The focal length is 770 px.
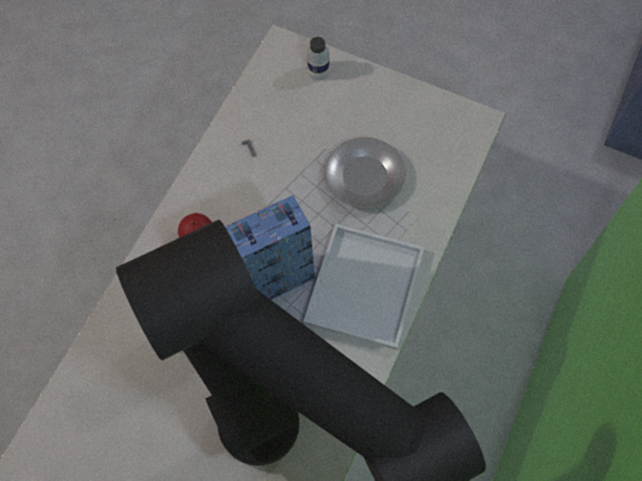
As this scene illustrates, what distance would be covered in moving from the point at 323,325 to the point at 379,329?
99 mm

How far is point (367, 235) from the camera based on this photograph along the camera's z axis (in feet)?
4.618

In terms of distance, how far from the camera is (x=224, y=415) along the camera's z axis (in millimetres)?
1132

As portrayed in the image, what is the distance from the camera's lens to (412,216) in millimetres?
1440

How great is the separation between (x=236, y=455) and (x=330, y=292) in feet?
1.150

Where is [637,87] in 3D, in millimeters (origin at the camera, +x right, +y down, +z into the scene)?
(816, -395, 1961)

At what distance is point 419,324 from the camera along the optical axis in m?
2.003

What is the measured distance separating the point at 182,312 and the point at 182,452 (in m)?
0.634

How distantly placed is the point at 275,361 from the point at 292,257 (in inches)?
19.83

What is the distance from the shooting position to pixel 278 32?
5.314ft

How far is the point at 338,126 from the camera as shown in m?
1.524

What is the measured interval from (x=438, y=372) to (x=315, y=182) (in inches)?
28.44

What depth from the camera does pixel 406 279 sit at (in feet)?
4.546

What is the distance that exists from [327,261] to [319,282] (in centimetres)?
4.6

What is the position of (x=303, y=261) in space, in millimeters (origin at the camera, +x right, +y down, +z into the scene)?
(-30, 36, 1297)

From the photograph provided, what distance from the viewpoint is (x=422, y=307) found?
2.022 meters

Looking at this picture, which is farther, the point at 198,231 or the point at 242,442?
the point at 242,442

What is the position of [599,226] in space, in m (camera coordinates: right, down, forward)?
(0.769, -0.038, 2.105)

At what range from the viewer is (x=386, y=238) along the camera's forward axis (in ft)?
4.605
